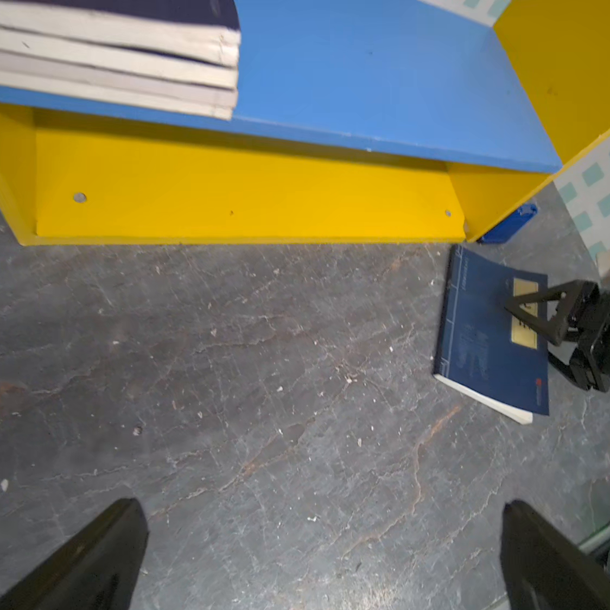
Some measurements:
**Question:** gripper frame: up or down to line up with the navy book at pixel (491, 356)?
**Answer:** down

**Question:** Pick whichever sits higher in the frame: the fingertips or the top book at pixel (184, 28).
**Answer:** the top book at pixel (184, 28)

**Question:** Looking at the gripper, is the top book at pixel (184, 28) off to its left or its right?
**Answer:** left

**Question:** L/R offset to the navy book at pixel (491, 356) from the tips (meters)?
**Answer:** 0.207 to the right

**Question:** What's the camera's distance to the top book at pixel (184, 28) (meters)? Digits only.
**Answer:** 0.175

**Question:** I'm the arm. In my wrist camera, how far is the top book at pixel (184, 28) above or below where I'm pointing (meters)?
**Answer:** 0.125 up

